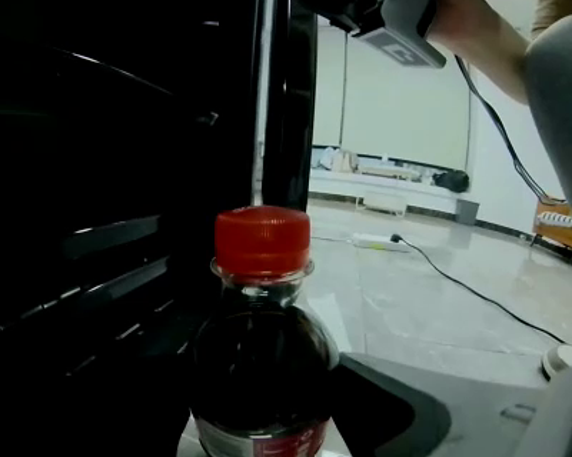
- In this picture, how far from the camera is the floor near (435, 306)?
- 1.3 ft
- Is the spot at pixel (325, 280) or is the spot at pixel (328, 129) the farther one from the camera?
- the spot at pixel (328, 129)
- Give me the depth of the spot at pixel (363, 152).
- 9.4 ft
- Is the spot at pixel (461, 196) nearer to the camera than the spot at pixel (323, 72), or the other way round?
- the spot at pixel (461, 196)
- From the camera, how far is the spot at pixel (318, 192)?
- 9.6 ft
